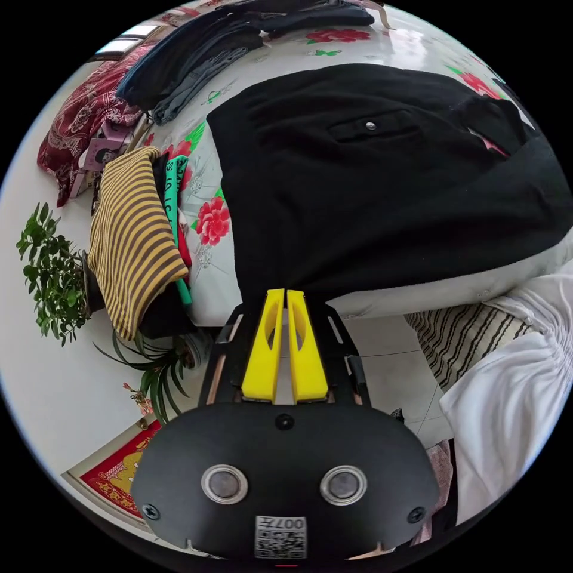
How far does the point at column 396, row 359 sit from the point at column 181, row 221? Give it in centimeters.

I'd say 140.8 cm.

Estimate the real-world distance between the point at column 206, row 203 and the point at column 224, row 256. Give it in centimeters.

~11.9 cm

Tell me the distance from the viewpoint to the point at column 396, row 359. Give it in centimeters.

The depth is 102.7 cm.

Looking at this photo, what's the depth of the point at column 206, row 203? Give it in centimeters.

Somewhere near 27.3 cm.

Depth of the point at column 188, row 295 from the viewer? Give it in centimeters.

Approximately 31.4 cm.

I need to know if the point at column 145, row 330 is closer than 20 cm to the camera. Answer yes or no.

No

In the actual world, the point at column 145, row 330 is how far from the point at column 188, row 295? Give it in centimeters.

Around 14.0 cm.

